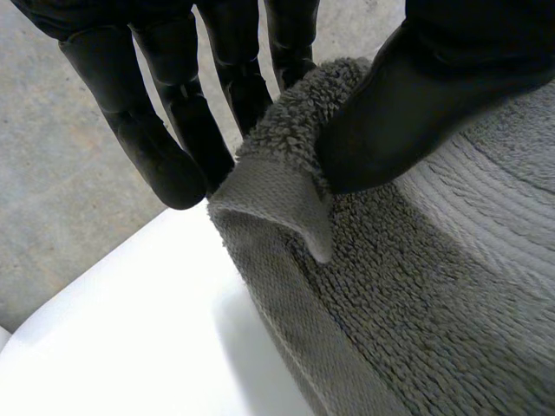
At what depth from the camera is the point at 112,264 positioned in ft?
1.508

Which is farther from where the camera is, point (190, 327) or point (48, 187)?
point (48, 187)

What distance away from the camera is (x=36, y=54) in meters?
0.435

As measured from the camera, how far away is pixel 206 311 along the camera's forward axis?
259mm

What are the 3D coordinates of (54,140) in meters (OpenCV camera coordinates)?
(-0.307, -0.096, 0.463)

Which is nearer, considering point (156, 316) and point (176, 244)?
point (156, 316)

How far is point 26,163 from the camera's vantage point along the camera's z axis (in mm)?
456

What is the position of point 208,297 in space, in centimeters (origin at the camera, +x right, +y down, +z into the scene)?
(-5.6, 7.0, 27.2)

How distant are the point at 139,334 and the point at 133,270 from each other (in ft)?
0.434

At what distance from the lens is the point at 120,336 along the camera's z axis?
0.290m

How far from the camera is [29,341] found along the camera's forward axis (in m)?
0.400

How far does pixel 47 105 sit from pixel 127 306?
0.311 meters

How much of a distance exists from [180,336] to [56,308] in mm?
299

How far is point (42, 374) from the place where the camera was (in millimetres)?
311

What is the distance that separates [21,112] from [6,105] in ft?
0.055

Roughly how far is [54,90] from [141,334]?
0.366 metres

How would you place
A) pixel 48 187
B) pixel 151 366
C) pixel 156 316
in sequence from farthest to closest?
pixel 48 187 → pixel 156 316 → pixel 151 366

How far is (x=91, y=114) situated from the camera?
47.2 cm

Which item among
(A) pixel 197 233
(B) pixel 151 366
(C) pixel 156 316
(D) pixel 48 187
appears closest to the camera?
(B) pixel 151 366

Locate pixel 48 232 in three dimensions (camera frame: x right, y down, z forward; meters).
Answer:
(-0.330, 0.031, 0.484)

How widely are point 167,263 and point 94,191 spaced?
218 mm

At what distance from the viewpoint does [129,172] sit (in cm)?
50.7

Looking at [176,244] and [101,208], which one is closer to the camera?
[176,244]
